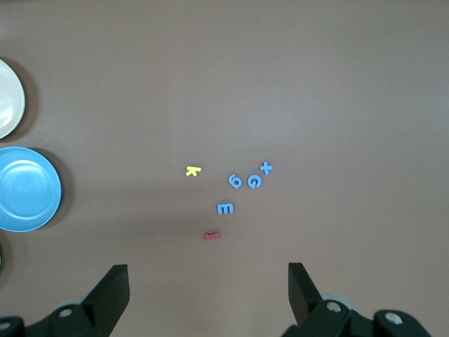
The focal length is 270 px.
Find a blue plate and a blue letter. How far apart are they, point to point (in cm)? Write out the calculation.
Blue plate: at (30, 182), depth ~ 63.3 cm
Blue letter: at (225, 208), depth ~ 64.4 cm
Gap in the image plane ~ 46.3 cm
Depth gap = 64.4 - 63.3 = 1.1 cm
Distance = sqrt(gap in the image plane**2 + depth gap**2) = sqrt(46.3**2 + 1.1**2) = 46.3 cm
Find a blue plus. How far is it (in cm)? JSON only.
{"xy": [265, 168], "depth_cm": 63.9}
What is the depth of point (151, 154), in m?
0.64
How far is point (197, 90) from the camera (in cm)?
62.3
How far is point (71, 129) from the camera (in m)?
0.63
